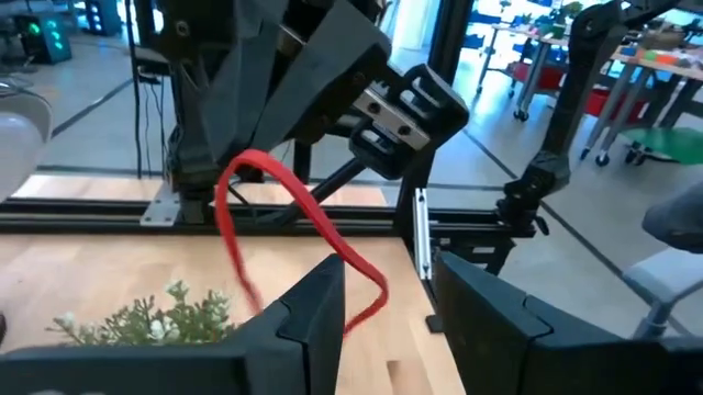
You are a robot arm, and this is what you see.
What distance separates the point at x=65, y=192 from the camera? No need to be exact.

about 63 cm

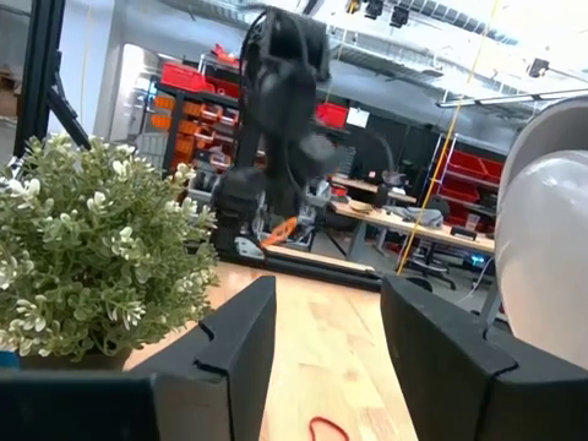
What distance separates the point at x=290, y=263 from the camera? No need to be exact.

about 80 cm

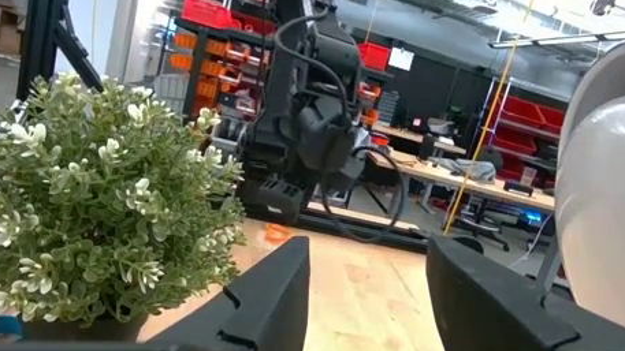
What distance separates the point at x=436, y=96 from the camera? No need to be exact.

about 485 cm

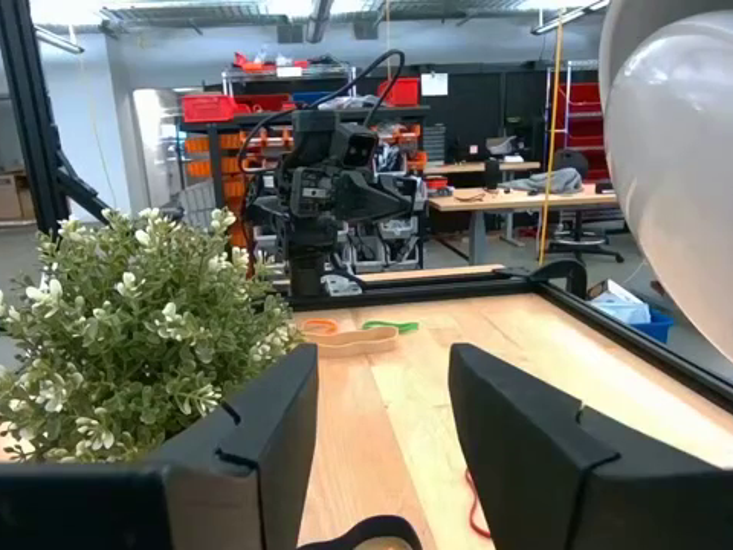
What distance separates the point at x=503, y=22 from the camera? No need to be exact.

about 472 cm

